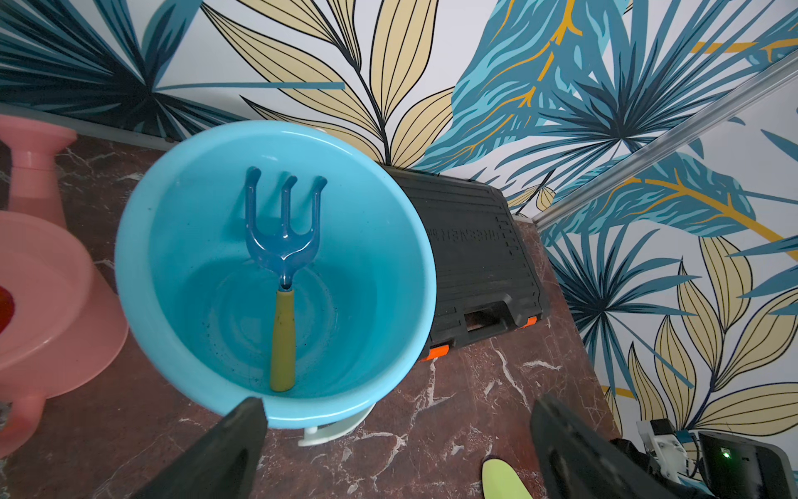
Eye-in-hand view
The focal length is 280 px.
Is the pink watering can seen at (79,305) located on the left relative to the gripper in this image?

yes

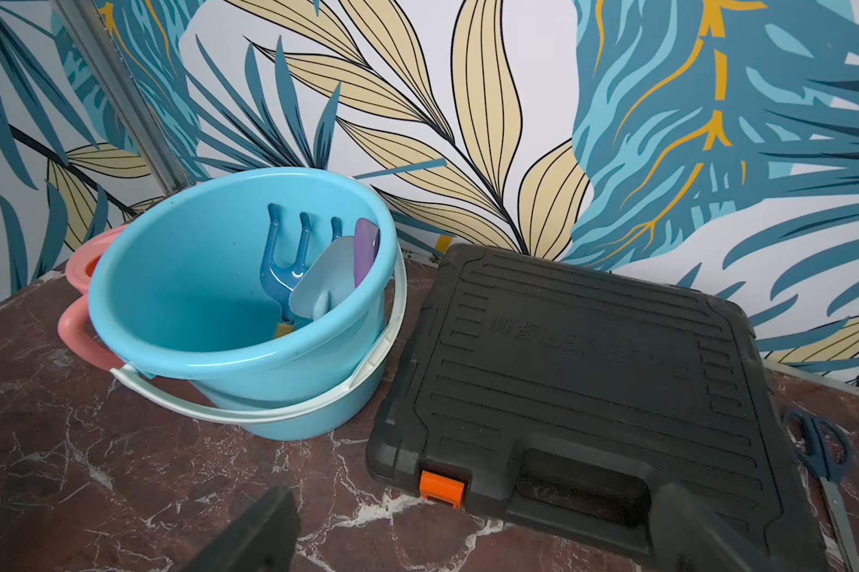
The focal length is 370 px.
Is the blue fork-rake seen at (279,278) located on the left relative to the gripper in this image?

yes

